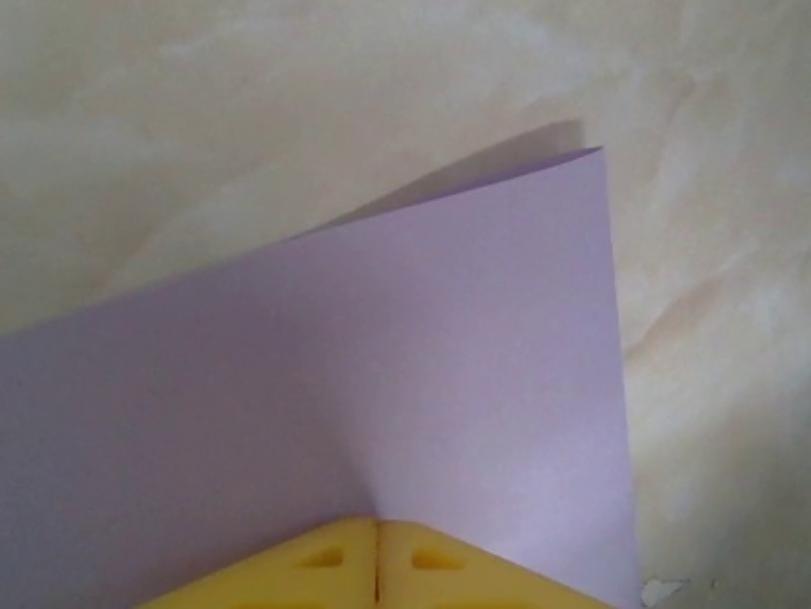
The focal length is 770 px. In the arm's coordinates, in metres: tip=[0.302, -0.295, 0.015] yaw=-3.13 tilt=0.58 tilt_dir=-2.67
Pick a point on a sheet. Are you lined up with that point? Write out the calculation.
Sheet: at (345, 392)
Where the gripper would land: (371, 555)
Error right in the picture: about -0.004 m
Error up in the picture: about 0.022 m
Picture right, in the arm's axes = (cos(yaw), sin(yaw)) = (cos(-3.13), sin(-3.13)) = (-1.000, -0.012)
Picture up, in the arm's axes = (-sin(yaw), cos(yaw)) = (0.012, -1.000)
Move = error right * picture right + error up * picture up = -0.004 * (-1.000, -0.012) + 0.022 * (0.012, -1.000) = (0.004, -0.022) m
New position = tip + move = (0.302, -0.295) + (0.004, -0.022) = (0.306, -0.317) m
Distance to move = sqrt(0.004^2 + (-0.022)^2) = 0.022 m
Lined up (within 0.02 m)? 0.022 >= 0.02, so no
